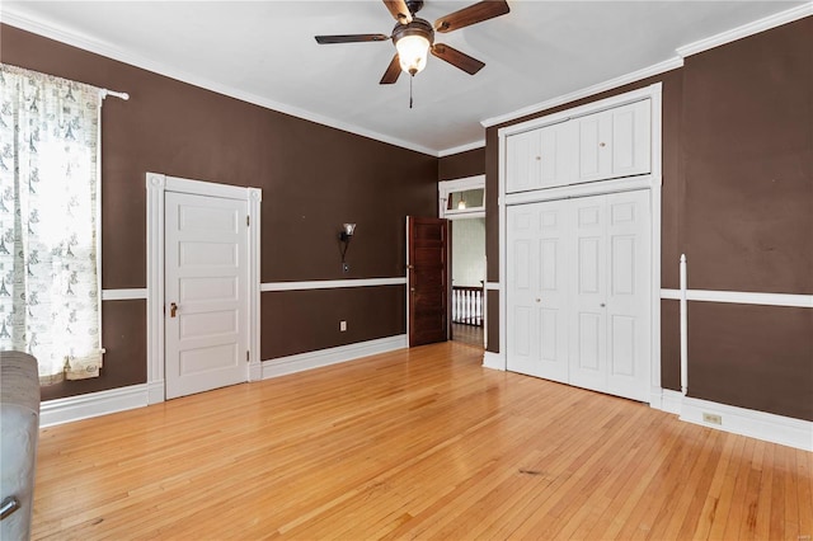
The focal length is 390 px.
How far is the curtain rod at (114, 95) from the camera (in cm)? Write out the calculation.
Opposite edges: (100, 93), (129, 96)
True size: about 26.7 cm
Size in pixels = sqrt((129 - 100)^2 + (96 - 93)^2) = 29 px
Distance = focal length * true size / size in pixels = 390 * 26.7 / 29 = 359.1 cm
